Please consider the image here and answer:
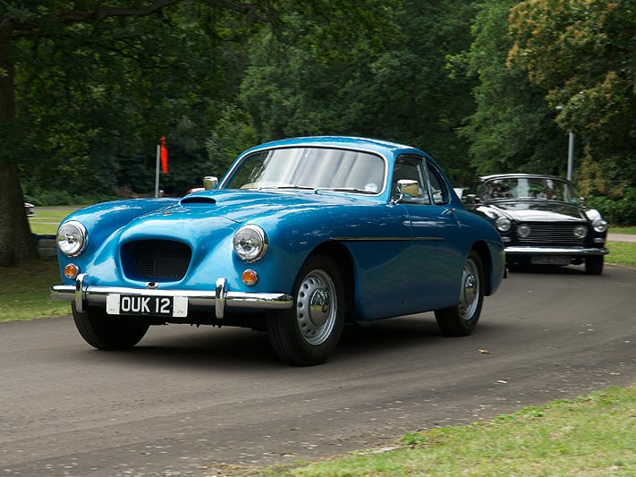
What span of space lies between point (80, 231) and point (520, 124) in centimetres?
4043

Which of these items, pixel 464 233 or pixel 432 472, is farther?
pixel 464 233

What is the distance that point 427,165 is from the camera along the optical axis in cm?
1032

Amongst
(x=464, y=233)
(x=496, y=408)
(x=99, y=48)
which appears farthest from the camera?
(x=99, y=48)

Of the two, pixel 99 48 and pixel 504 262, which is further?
pixel 99 48

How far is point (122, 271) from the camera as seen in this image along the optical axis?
315 inches

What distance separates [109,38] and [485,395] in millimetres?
13145

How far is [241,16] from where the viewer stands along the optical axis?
2293 cm

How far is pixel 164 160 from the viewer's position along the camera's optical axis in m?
39.9

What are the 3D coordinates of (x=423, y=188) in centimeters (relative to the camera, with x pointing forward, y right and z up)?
(993, 94, 45)

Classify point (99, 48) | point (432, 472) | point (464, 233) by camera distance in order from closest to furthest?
point (432, 472), point (464, 233), point (99, 48)

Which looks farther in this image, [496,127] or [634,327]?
[496,127]

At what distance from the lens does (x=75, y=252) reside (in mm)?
8303

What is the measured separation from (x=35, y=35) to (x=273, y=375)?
11361 mm

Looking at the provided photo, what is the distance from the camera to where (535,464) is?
495 centimetres

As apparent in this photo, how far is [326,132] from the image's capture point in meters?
53.0

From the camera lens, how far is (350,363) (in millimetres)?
8374

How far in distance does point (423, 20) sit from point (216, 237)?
45.7 meters

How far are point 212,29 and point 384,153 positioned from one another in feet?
43.1

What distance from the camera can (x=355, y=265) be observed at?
837 centimetres

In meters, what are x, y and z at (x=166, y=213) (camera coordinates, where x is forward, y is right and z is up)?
(8.22, -1.12, 0.18)

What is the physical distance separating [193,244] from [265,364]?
1095 millimetres

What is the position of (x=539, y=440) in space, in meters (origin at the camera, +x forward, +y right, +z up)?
(5.47, 1.09, -0.99)
